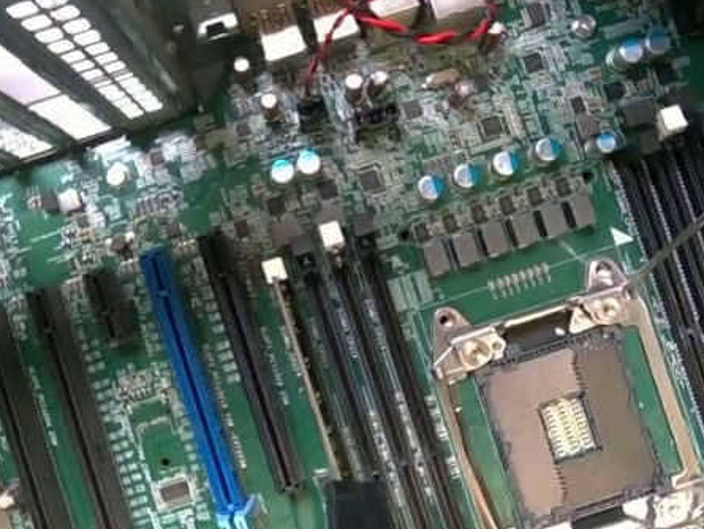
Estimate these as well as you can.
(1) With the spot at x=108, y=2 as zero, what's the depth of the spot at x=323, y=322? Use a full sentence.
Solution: Subtracting the depth of the spot at x=108, y=2 from that of the spot at x=323, y=322 gives 7.8 centimeters.
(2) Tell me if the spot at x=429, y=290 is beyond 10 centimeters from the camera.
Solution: Yep.
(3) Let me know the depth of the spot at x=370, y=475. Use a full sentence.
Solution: In this image, the depth of the spot at x=370, y=475 is roughly 20.8 centimeters.
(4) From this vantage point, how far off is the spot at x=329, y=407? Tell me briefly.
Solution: The spot at x=329, y=407 sits 21.2 centimeters from the camera.
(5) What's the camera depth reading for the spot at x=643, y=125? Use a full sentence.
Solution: The estimated depth of the spot at x=643, y=125 from the camera is 21.7 centimeters.
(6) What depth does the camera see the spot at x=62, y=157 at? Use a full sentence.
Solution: In this image, the depth of the spot at x=62, y=157 is roughly 21.2 centimeters.
